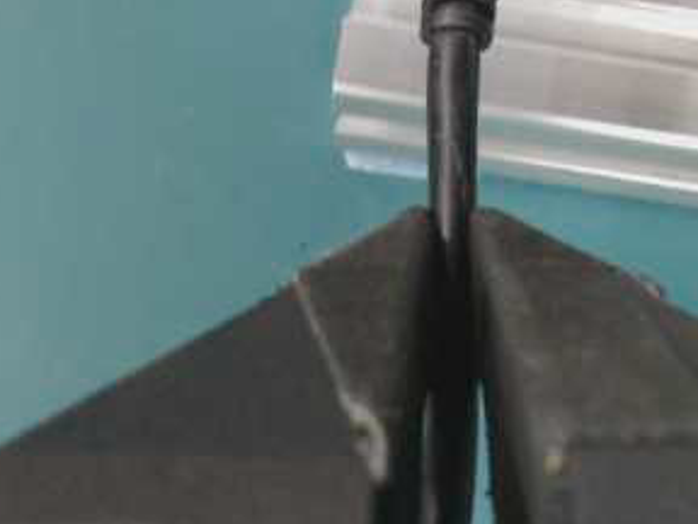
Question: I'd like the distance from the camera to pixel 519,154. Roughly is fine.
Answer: 9 inches.

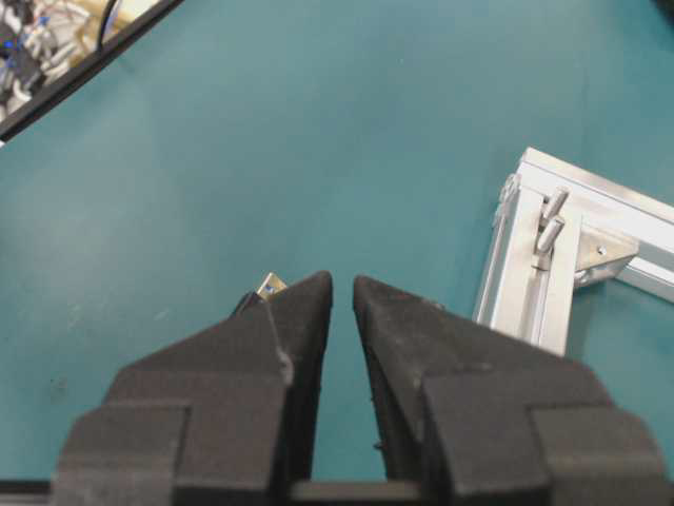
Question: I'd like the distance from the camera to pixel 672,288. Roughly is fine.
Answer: 12 inches.

